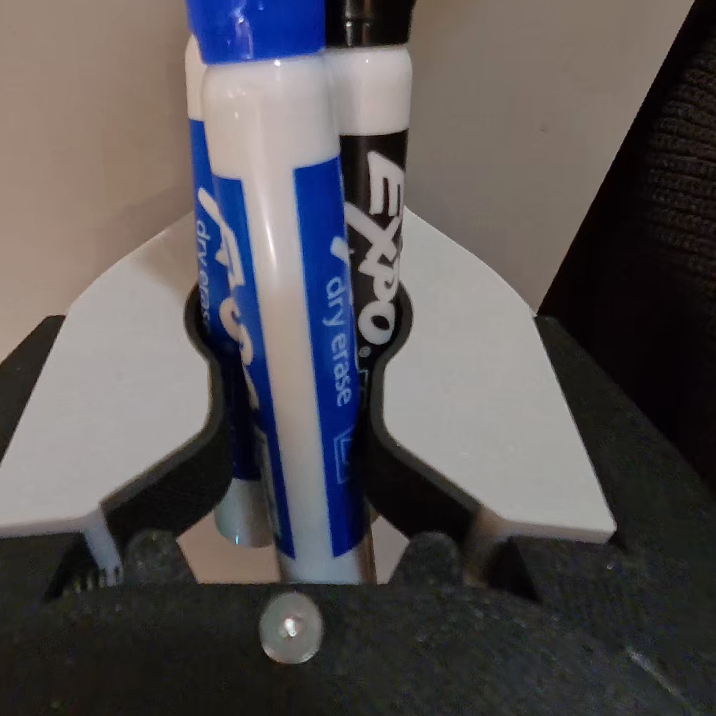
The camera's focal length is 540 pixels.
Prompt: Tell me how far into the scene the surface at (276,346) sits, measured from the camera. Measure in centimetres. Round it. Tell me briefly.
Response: I'd say 7 centimeters.

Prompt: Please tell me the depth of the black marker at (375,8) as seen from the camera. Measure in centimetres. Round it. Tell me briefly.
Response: Roughly 6 centimeters from the viewpoint.

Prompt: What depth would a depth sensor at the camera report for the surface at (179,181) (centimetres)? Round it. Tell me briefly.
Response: It's roughly 14 centimeters from the lens.

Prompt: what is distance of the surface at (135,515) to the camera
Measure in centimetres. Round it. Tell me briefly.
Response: It's about 7 centimeters away.

